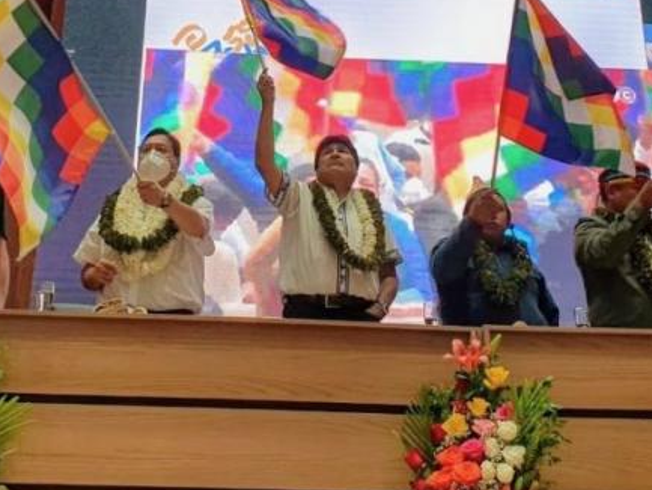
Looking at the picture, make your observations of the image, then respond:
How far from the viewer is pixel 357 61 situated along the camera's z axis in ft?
18.4

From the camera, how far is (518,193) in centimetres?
540

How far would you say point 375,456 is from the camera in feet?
9.85

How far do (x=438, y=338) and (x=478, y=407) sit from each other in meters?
0.32

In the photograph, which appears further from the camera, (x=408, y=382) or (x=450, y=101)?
(x=450, y=101)

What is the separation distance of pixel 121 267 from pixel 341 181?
0.92m

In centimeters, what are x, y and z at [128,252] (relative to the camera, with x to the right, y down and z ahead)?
(-73, 3, 366)

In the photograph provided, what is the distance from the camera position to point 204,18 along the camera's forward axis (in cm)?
560

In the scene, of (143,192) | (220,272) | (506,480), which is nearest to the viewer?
(506,480)

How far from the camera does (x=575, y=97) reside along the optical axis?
391cm

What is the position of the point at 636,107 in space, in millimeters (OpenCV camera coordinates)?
(1715, -759, 5520)

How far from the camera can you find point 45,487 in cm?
287

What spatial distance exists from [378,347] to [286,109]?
2.62 m

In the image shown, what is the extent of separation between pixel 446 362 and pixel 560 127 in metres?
1.21

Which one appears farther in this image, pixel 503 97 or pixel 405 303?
pixel 405 303

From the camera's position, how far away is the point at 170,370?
3.03 meters

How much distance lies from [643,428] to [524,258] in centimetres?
96

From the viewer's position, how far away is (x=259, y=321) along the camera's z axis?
311 centimetres

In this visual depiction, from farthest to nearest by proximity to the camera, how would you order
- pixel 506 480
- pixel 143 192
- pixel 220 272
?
pixel 220 272
pixel 143 192
pixel 506 480

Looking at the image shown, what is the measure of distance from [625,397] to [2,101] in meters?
2.32

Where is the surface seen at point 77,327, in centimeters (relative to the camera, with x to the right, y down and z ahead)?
(-76, 25, 303)

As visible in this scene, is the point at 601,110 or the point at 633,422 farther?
the point at 601,110

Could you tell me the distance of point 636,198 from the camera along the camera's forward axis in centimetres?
369
